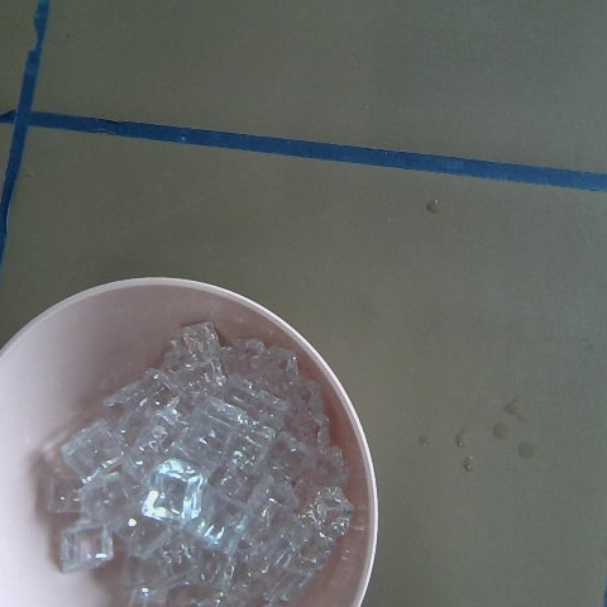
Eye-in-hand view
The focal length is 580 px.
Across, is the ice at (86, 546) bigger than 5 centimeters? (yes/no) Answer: No
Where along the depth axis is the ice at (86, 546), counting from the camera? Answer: Depth: 317 millimeters.
